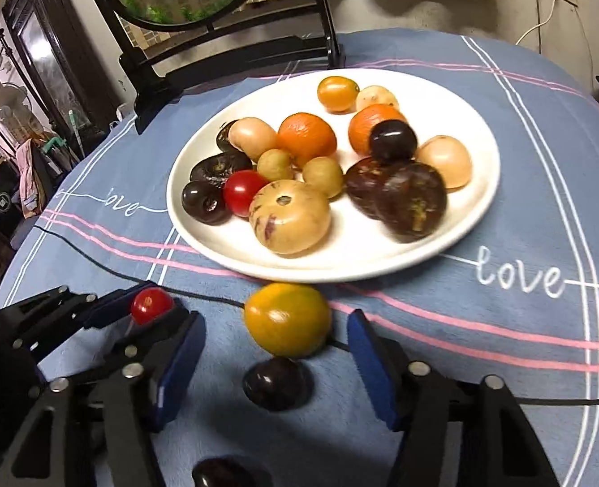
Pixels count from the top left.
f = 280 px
Prompt: Depth reading at the surface at (364, 171)?
Response: That's 16.0 centimetres.

Prompt: Can you tell how far the surface at (213, 413) is from the camera?
Response: The camera is 12.5 centimetres from the surface at (213, 413).

Prompt: Identify whichever of the surface at (124, 145) and the surface at (435, 101) lies farther from the camera.
Response: The surface at (124, 145) is further.

Prompt: What distance is the surface at (385, 331) from the camera at?
Response: Its depth is about 13.3 centimetres.

Prompt: please estimate depth for the surface at (198, 269)
Response: 18.4 centimetres.

